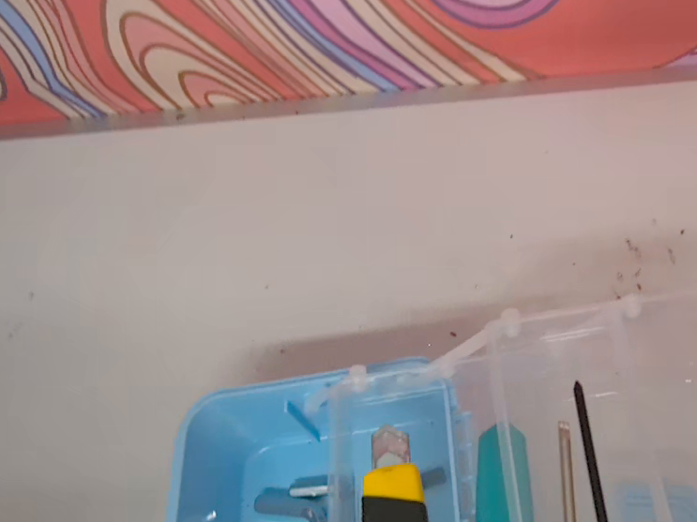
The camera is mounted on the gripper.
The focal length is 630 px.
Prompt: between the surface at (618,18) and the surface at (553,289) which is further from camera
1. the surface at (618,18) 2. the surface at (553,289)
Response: 1.

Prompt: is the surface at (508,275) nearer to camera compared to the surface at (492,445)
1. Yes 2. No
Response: 2.

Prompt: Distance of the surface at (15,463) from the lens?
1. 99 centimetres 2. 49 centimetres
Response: 2.

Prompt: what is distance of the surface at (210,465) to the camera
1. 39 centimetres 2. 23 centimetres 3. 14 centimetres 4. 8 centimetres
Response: 1.

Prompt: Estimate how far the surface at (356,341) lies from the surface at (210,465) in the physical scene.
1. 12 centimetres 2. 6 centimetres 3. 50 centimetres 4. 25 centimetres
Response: 1.

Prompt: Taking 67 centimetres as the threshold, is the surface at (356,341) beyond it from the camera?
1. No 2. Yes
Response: 1.

